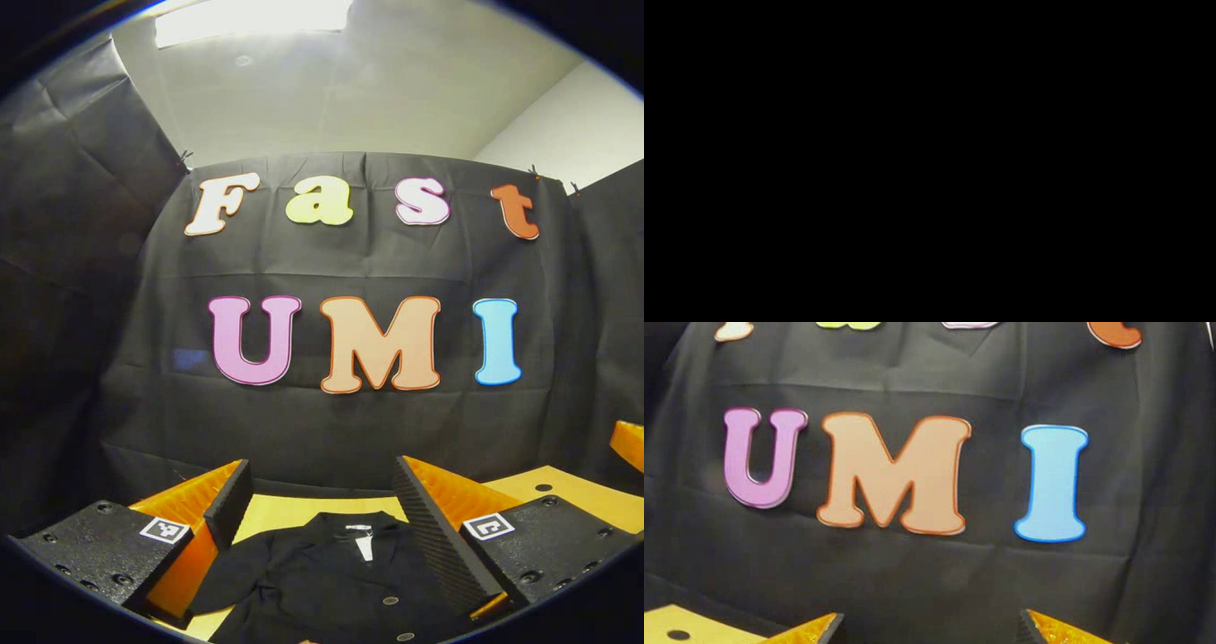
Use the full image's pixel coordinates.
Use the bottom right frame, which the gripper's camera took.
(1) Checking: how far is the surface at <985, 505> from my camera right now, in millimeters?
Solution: about 815 mm
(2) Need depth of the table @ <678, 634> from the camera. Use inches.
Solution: about 24.2 in
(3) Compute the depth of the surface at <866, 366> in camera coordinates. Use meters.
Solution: about 0.928 m
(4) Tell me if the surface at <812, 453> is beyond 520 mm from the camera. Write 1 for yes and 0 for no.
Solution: 1
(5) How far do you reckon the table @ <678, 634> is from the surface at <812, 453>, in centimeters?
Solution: about 64.0 cm
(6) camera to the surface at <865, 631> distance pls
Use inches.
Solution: about 32.0 in
